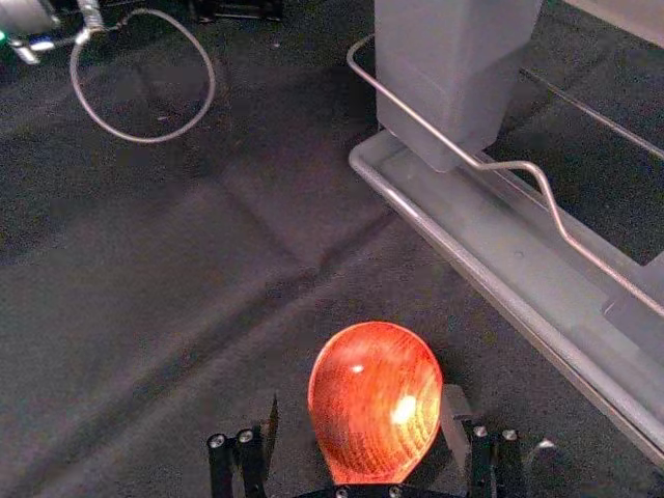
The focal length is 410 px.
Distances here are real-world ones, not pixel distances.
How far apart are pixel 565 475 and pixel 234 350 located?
0.18m

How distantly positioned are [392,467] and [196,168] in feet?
0.80

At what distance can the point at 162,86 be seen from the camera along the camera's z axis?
358 mm

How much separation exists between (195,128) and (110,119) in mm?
86

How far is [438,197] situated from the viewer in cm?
25.8

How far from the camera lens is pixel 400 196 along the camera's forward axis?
0.26 m

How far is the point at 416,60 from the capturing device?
0.618 ft

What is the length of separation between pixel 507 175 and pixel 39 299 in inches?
12.67

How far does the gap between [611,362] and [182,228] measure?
0.27 meters

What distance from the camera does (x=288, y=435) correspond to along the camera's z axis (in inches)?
8.43

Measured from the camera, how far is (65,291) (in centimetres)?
27.9

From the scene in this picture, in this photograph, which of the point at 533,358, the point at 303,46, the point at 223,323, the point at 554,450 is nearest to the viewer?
the point at 554,450

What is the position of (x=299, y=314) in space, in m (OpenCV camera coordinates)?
(-0.019, 0.039, 0.246)

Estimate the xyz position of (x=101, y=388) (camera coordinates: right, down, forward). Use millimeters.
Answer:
(-137, 83, 241)

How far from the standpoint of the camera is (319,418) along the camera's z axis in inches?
7.56

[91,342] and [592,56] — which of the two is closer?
[91,342]

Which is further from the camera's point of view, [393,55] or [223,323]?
[223,323]

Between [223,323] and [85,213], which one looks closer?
[223,323]

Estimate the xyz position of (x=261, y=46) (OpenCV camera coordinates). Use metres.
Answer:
(-0.062, -0.183, 0.364)

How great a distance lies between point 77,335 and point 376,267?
197 millimetres

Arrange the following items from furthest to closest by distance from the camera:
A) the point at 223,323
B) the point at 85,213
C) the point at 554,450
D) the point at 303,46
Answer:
the point at 303,46 > the point at 85,213 > the point at 223,323 > the point at 554,450

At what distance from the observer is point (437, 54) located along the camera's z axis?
175mm

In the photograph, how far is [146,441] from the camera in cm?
22.3
